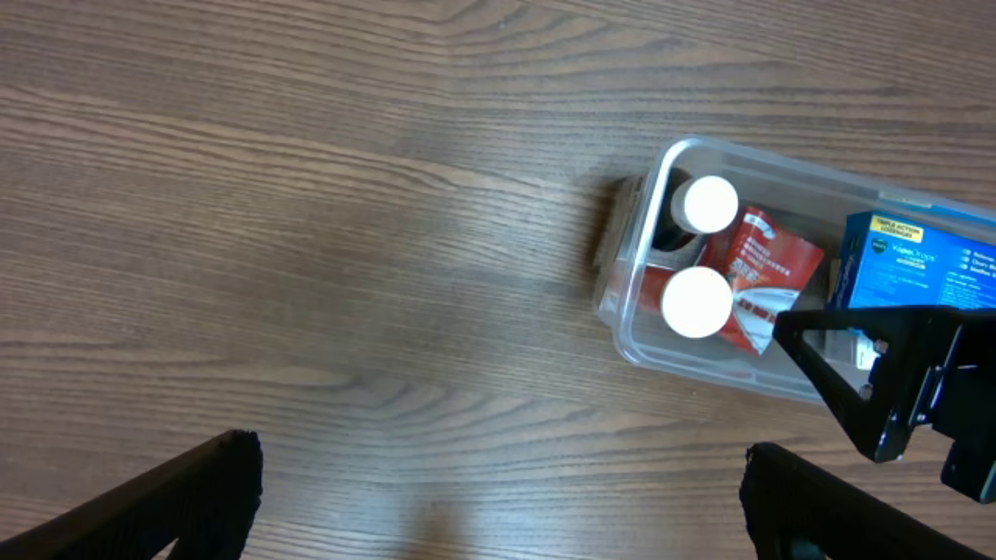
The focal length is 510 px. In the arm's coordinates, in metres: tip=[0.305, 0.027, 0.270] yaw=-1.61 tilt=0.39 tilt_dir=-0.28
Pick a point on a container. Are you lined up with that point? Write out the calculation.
Container: pixel (811, 195)
Spot straight below the gripper: (461, 298)
Gap right in the picture: about 0.227 m
Gap up in the picture: about 0.076 m
Picture right, in the arm's axes = (cos(yaw), sin(yaw)) = (cos(-1.61), sin(-1.61)) = (-0.039, -0.999)
Picture up, in the arm's axes = (-sin(yaw), cos(yaw)) = (0.999, -0.039)
Move = gap right * picture right + gap up * picture up = 0.227 * (-0.039, -0.999) + 0.076 * (0.999, -0.039) = (0.067, -0.230) m
Goal = tip + move = (0.305, 0.027) + (0.067, -0.230) = (0.372, -0.203) m
Length of the move = sqrt(0.067^2 + (-0.230)^2) = 0.240 m
Lined up (within 0.02 m)? 0.240 >= 0.02, so no
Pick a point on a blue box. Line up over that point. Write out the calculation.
Blue box: pixel (911, 265)
Spot straight below the gripper: (461, 298)
Gap right in the picture: about 0.294 m
Gap up in the picture: about 0.031 m
Picture right, in the arm's axes = (cos(yaw), sin(yaw)) = (cos(-1.61), sin(-1.61)) = (-0.039, -0.999)
Picture up, in the arm's axes = (-sin(yaw), cos(yaw)) = (0.999, -0.039)
Move = gap right * picture right + gap up * picture up = 0.294 * (-0.039, -0.999) + 0.031 * (0.999, -0.039) = (0.020, -0.295) m
Goal = tip + move = (0.305, 0.027) + (0.020, -0.295) = (0.325, -0.268) m
Length of the move = sqrt(0.020^2 + (-0.295)^2) = 0.296 m
Lined up already (within 0.02 m)? 0.296 >= 0.02, so no
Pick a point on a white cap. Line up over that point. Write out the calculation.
White cap: pixel (696, 297)
Spot straight below the gripper: (461, 298)
Gap right in the picture: about 0.109 m
Gap up in the picture: about 0.016 m
Picture right, in the arm's axes = (cos(yaw), sin(yaw)) = (cos(-1.61), sin(-1.61)) = (-0.039, -0.999)
Picture up, in the arm's axes = (-sin(yaw), cos(yaw)) = (0.999, -0.039)
Move = gap right * picture right + gap up * picture up = 0.109 * (-0.039, -0.999) + 0.016 * (0.999, -0.039) = (0.012, -0.110) m
Goal = tip + move = (0.305, 0.027) + (0.012, -0.110) = (0.317, -0.083) m
Length of the move = sqrt(0.012^2 + (-0.110)^2) = 0.111 m
Lined up already (within 0.02 m)? 0.111 >= 0.02, so no
